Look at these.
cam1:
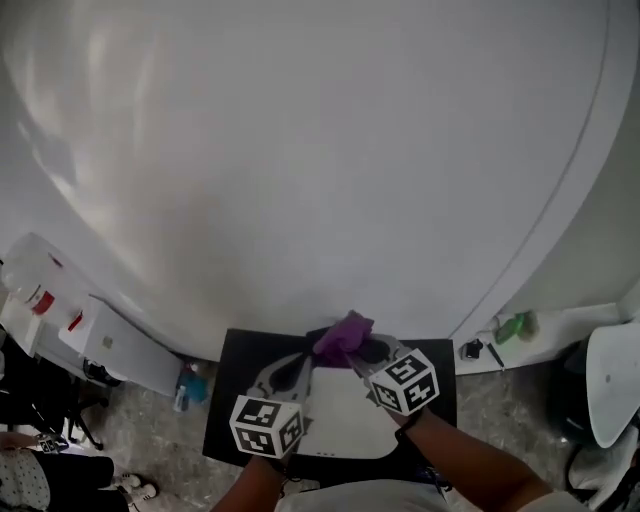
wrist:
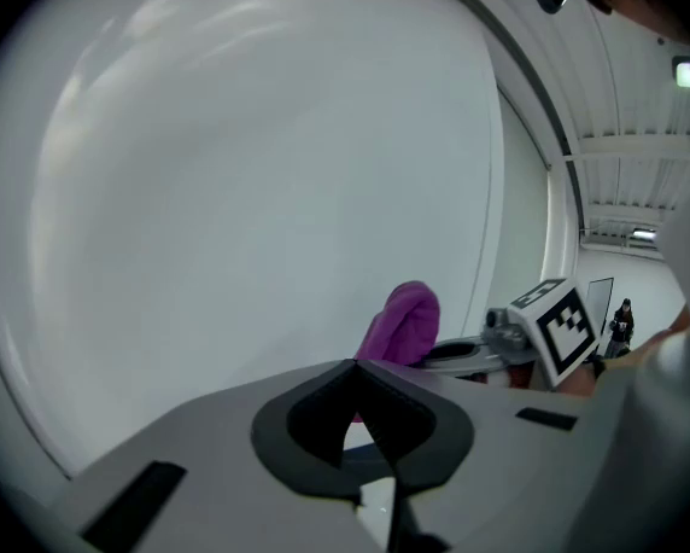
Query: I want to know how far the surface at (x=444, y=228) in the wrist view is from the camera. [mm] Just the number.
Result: 374
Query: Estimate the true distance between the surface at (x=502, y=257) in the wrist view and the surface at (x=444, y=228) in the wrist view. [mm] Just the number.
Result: 541
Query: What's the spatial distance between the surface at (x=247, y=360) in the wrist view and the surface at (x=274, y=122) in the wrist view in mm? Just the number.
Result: 384
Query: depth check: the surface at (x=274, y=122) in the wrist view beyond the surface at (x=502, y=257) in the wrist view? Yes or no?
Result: No
